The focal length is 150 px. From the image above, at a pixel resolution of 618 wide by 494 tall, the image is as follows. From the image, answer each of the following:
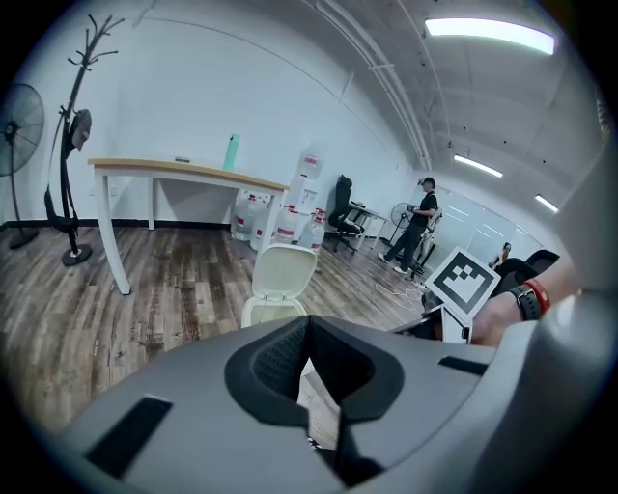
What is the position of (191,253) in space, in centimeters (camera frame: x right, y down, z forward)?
(-115.6, 9.0, 118.5)

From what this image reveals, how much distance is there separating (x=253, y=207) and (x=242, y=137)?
34.84 inches

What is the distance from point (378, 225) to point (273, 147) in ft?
14.635

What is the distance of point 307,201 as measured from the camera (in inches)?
83.32

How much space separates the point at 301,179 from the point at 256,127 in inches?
35.72

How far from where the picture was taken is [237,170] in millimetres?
1601

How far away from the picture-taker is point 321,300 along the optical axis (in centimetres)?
129.9

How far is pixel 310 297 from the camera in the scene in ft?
4.194

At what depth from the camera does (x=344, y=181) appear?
2.714 meters

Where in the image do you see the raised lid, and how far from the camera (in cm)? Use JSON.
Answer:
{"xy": [283, 271], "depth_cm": 48.3}

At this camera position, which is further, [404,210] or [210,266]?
[404,210]

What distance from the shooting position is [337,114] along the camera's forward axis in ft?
6.458

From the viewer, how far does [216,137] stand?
1.272 m

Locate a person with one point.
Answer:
(417,219)

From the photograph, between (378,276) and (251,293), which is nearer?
(251,293)

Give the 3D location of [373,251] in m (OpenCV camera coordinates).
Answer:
(1.639, 0.197, 3.738)

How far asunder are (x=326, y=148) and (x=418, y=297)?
2832 mm

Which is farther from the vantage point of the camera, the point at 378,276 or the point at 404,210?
the point at 404,210

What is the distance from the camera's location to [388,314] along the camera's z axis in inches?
57.27
